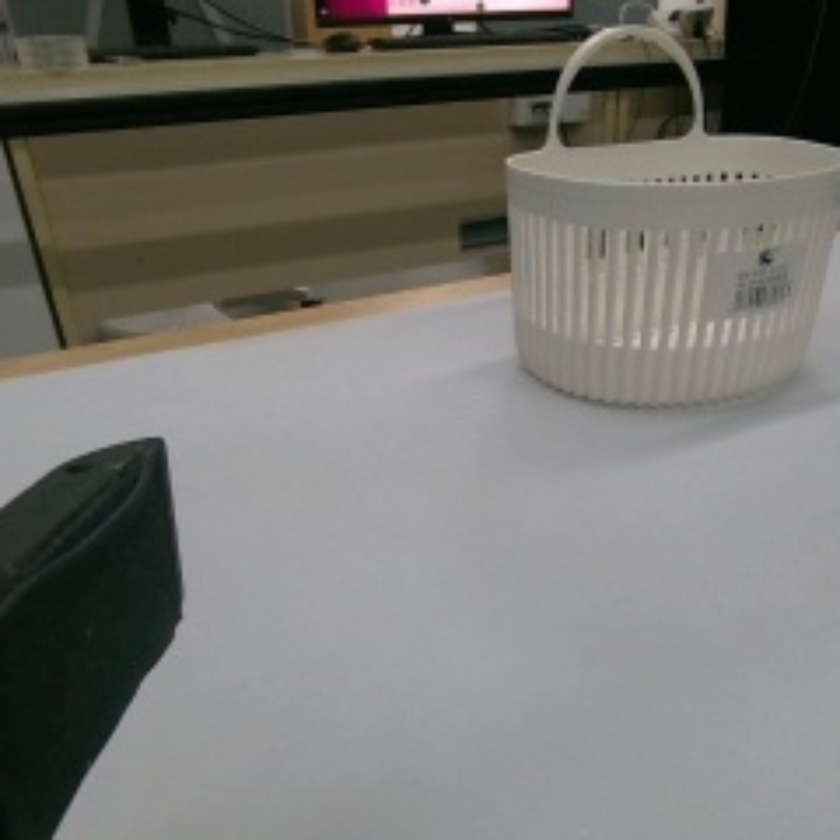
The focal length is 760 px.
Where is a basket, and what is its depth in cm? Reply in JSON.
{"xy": [673, 232], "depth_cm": 30.3}
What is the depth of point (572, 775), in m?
0.179
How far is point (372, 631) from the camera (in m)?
0.224
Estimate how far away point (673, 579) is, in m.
0.241
